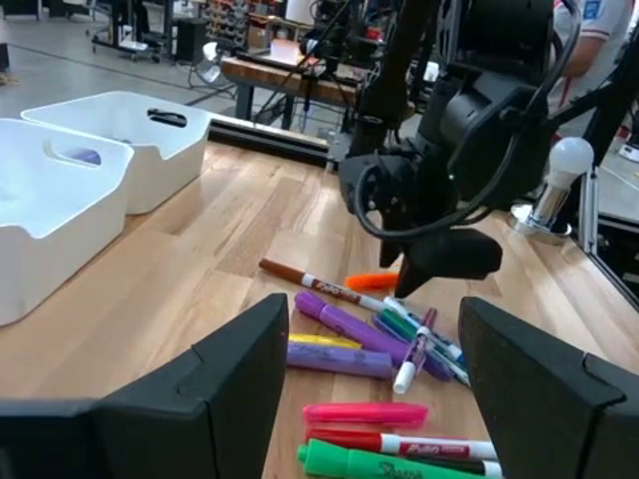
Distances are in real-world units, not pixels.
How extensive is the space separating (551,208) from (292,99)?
131.1 cm

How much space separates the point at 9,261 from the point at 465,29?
340 millimetres

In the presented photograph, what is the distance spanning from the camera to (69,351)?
29.6cm

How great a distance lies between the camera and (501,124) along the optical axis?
0.261m

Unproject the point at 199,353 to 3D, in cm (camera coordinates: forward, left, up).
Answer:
(7.2, 2.0, -1.9)

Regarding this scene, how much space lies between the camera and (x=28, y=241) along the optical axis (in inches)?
11.40

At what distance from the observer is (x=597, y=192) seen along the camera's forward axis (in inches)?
25.90

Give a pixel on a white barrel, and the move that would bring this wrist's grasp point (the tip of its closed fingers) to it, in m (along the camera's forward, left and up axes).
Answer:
(314, 281), offset (0.306, 0.020, -0.020)

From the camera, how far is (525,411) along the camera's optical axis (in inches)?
2.95

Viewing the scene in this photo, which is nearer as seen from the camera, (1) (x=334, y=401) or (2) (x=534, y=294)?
(1) (x=334, y=401)

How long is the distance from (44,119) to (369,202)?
14.25 inches

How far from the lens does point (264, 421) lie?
3.27 inches

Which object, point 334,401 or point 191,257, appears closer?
point 334,401

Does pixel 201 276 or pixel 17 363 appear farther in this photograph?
pixel 201 276

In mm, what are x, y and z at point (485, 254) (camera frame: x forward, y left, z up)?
(330, -130, -12)

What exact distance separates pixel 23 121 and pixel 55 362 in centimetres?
25.5

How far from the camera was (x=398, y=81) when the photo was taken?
0.640 m

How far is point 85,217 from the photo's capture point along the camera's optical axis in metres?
0.359
